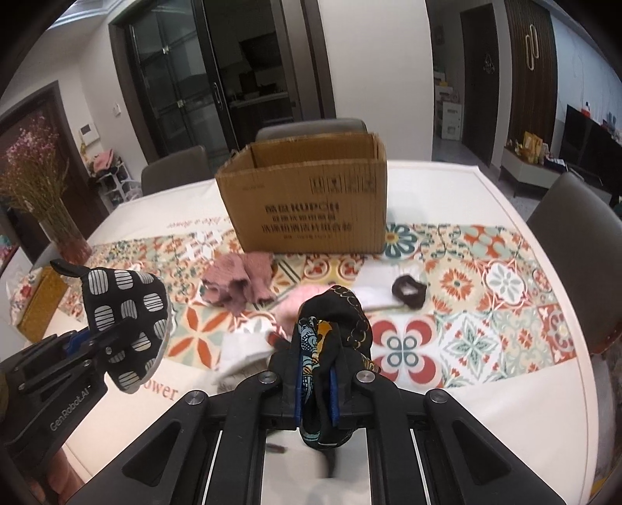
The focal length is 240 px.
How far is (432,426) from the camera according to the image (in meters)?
0.054

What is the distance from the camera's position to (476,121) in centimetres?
207.9

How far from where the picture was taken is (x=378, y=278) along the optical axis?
326 mm

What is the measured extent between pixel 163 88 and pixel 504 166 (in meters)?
3.081

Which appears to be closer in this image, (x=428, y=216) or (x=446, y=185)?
(x=428, y=216)

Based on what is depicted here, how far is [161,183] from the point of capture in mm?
766

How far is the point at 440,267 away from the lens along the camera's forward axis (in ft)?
1.054

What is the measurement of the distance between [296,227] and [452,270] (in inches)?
9.41

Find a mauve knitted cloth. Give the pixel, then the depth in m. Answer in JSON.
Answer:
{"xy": [240, 280], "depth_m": 0.301}

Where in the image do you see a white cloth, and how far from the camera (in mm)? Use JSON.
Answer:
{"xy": [240, 349], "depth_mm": 279}

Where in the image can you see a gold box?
(42, 298)

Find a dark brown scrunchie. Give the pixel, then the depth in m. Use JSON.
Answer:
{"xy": [408, 291], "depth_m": 0.284}

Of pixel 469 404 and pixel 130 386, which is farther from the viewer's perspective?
pixel 469 404

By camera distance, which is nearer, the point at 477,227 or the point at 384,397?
the point at 384,397

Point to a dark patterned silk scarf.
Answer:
[334, 322]

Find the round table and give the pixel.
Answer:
[499,414]

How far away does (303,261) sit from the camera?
0.371 m

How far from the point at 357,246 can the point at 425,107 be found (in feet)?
4.157

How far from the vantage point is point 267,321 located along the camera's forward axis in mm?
303

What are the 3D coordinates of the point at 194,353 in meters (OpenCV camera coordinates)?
(-0.163, 0.116, 0.280)

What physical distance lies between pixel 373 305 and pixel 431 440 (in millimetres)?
242

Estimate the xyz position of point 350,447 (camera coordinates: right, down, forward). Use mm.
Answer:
(35, 175, 184)

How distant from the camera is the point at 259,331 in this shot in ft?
0.964
